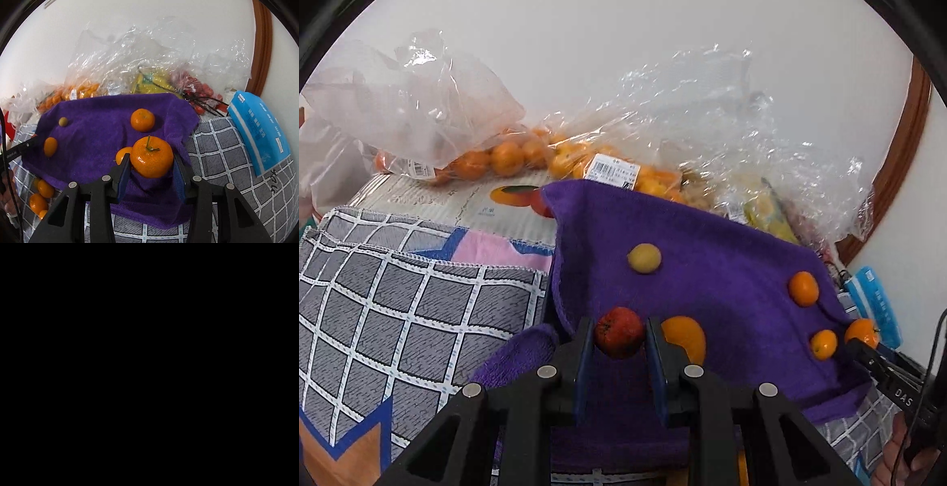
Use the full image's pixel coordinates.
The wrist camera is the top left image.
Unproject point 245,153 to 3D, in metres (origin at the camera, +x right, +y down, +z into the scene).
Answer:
(0.155, 0.043, 0.141)

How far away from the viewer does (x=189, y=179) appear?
75mm

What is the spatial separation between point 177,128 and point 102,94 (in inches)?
8.23

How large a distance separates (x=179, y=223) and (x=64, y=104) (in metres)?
0.363

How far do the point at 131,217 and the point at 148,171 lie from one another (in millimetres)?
65

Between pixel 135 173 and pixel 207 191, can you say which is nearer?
pixel 207 191

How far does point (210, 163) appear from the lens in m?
0.154

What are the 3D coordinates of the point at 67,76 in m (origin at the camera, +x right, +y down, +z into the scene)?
(-0.282, -0.170, 0.286)

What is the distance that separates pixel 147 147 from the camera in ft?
0.350

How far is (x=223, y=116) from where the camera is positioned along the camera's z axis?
0.210m

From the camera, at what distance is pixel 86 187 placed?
0.216ft

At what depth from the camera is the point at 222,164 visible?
14.6cm

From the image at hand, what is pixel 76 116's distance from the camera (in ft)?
0.815

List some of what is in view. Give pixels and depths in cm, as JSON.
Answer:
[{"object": "stemmed orange mandarin", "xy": [152, 156], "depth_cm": 10.1}]

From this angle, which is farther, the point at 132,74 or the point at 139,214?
the point at 132,74

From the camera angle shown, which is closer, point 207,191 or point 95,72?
point 207,191

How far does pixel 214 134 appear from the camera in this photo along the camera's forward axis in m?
0.186

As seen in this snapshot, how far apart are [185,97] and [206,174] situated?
0.529 feet
